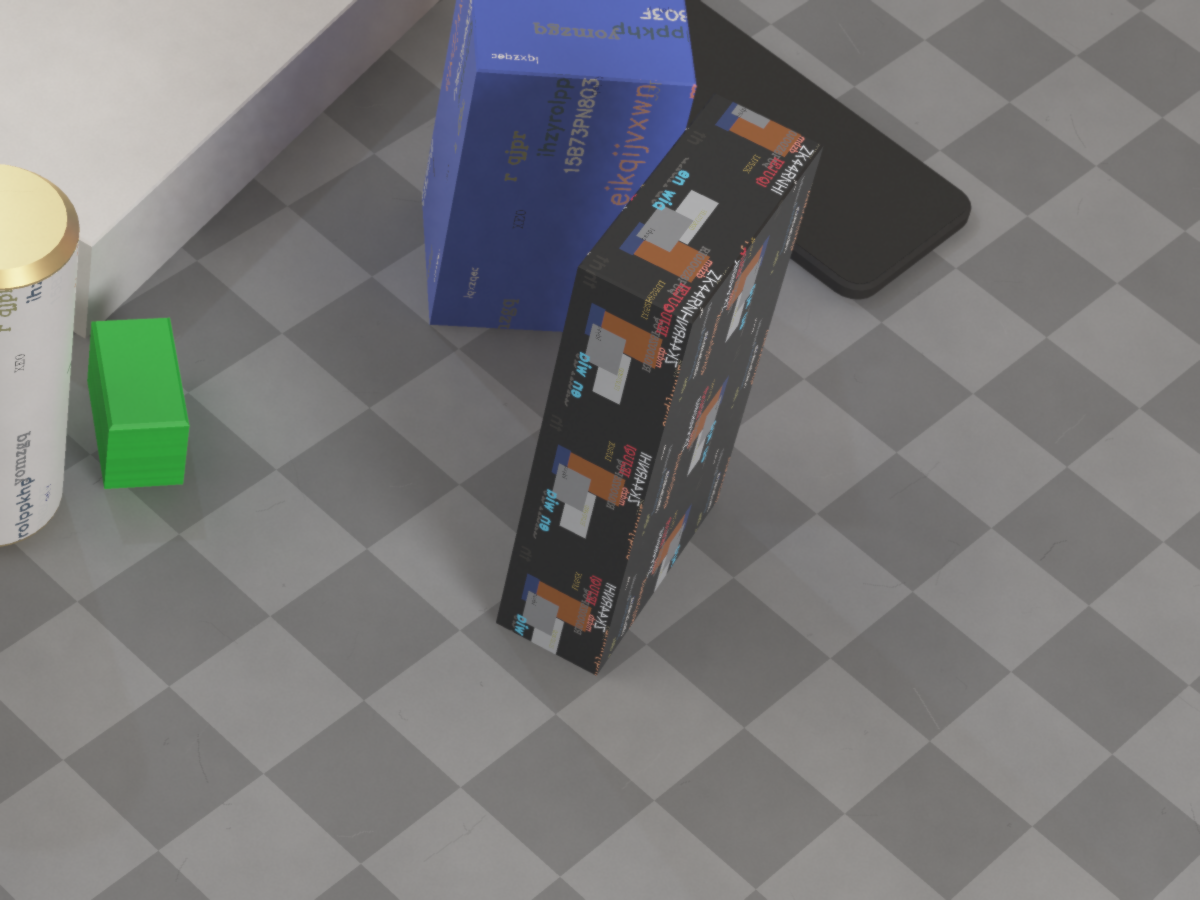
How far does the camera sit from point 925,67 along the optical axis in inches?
52.69

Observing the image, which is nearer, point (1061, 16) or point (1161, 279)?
point (1161, 279)

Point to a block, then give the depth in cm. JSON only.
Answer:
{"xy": [137, 403], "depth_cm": 111.4}

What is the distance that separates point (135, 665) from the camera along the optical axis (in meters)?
1.086

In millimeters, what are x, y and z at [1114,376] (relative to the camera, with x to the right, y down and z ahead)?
(191, -27, 1244)

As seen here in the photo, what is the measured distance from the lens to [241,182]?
1.228 m

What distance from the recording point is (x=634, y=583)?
3.598 ft

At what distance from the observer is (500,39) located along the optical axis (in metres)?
1.120

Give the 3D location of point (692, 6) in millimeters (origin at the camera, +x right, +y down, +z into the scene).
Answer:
(37, -176, 1327)

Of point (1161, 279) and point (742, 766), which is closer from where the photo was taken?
point (742, 766)

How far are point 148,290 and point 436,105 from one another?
0.150 meters

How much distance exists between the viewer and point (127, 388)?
44.01 inches

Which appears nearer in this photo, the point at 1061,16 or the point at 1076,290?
the point at 1076,290

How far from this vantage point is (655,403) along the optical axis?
1.012 meters

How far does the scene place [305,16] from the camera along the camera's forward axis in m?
1.227

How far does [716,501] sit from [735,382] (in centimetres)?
8.7

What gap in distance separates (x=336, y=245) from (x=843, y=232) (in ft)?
0.628

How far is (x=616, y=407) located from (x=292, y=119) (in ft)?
0.895
